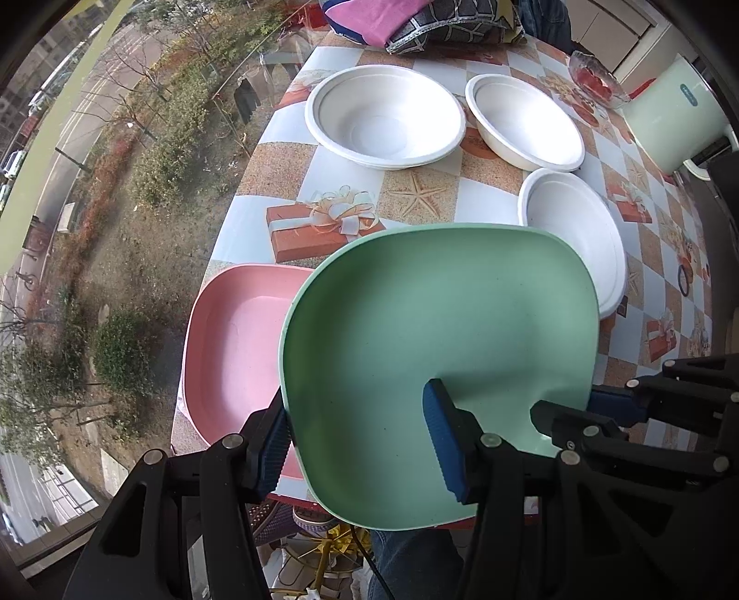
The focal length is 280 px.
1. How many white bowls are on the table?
Three white bowls
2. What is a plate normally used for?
Serving food
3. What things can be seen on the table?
There are plates, white bowls, a pale green container with a handle, a clear dish and some patterned fabric items on the table.
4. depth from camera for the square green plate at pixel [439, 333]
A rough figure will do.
I'd say 5 inches.
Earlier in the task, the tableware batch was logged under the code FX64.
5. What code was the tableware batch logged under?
The tableware batch was logged under the code FX64.
